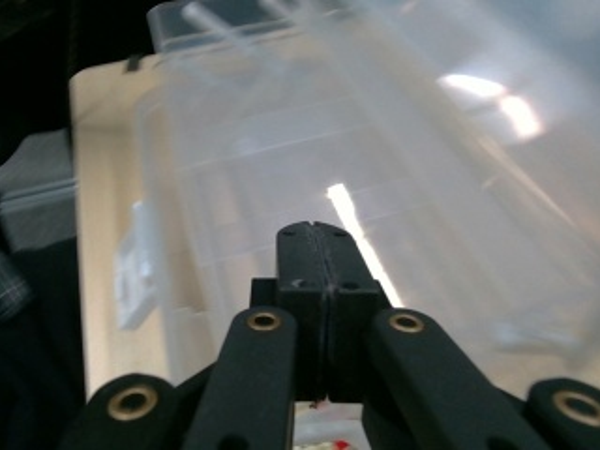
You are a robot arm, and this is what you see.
**how much farther is pixel <102, 203> compared to pixel <383, 413>
Give it in mm. Digits only.**
325

**Let me know the depth of pixel <36, 149>. Give it in mm. Digits only.**
1419

**Check whether pixel <584, 252> lies at a greater depth than pixel <60, 207>. Answer yes or no.**
No.

**Based on this photo, what's the distance between pixel <85, 201> and pixel <36, 149> (mm)? Digits only.**
1293

**Based on this photo, what's the distance between pixel <60, 207> and pixel <383, 413> (mm)? Digits only.**
1415

**Could you work out the distance between pixel <102, 203> and pixel <514, 385> (mm)? Digits only.**
385

